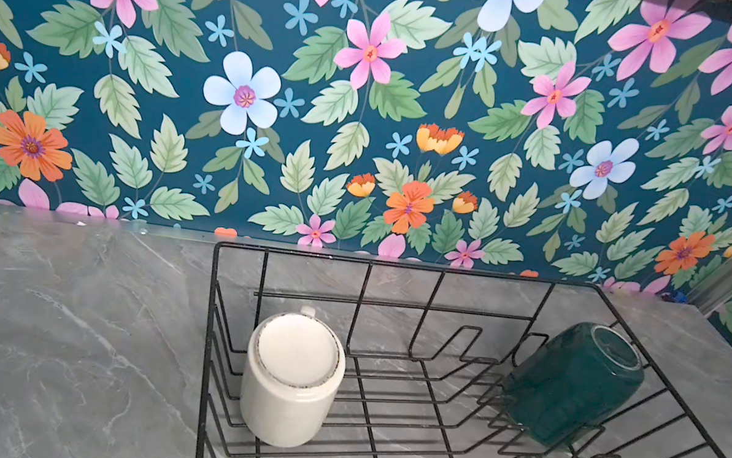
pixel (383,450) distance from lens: 399 mm
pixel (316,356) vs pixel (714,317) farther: pixel (714,317)
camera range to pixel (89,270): 437 mm
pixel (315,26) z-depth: 455 mm
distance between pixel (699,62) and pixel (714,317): 499 mm
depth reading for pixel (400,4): 461 mm
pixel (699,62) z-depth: 564 mm
